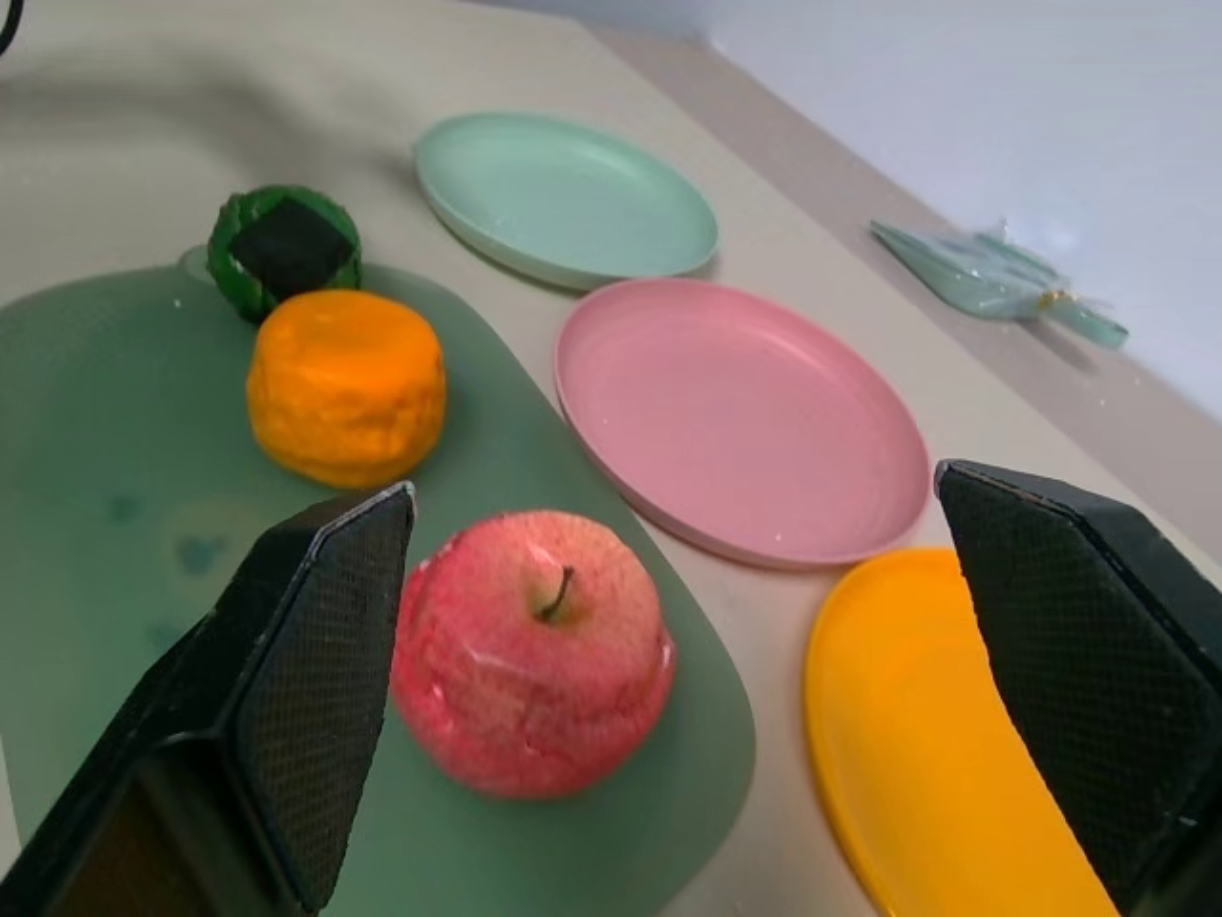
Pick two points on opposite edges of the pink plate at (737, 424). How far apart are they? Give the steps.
Physical size ≈ 19.8 cm
Endpoints: (559, 336), (920, 516)
Size in pixels = √((920 − 559)² + (516 − 336)²) = 403 px
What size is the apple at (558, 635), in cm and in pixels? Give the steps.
Physical size ≈ 7.8 cm
Endpoints: (418, 740), (644, 571)
Size in pixels = √((644 − 418)² + (740 − 571)²) = 282 px
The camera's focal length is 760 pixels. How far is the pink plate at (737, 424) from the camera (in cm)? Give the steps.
Distance = focal length × physical size ÷ size in pixels = 760 × 19.8 ÷ 403 = 37.3 cm
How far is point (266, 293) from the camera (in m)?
0.299
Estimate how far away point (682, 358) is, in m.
0.416
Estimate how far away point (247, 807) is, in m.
0.059
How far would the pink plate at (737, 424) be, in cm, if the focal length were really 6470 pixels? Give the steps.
Distance = focal length × physical size ÷ size in pixels = 6470 × 19.8 ÷ 403 = 317.9 cm
